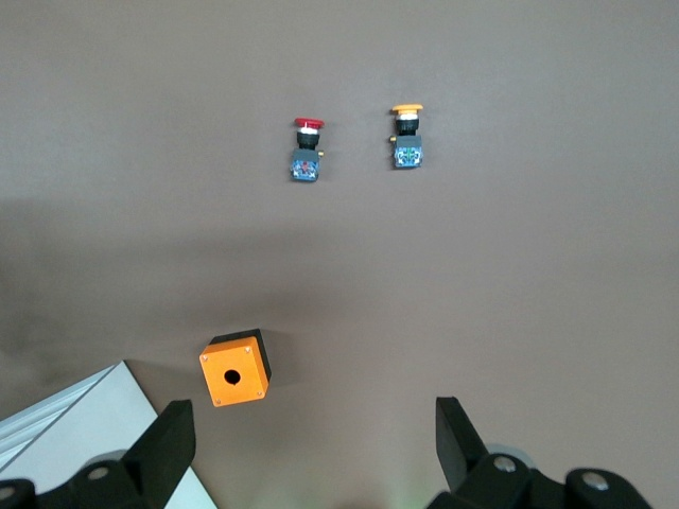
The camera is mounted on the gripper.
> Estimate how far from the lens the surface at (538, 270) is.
58 centimeters.
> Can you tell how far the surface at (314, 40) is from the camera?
Estimated at 51 centimeters.
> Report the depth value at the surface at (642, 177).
The camera is 55 centimeters from the surface at (642, 177).
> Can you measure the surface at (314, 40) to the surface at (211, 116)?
About 16 centimeters, straight-line.
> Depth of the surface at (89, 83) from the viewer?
The camera is 52 centimeters from the surface at (89, 83).
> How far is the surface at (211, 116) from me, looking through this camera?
About 53 centimeters.
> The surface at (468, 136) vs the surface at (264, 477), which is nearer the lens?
I'd say the surface at (468, 136).
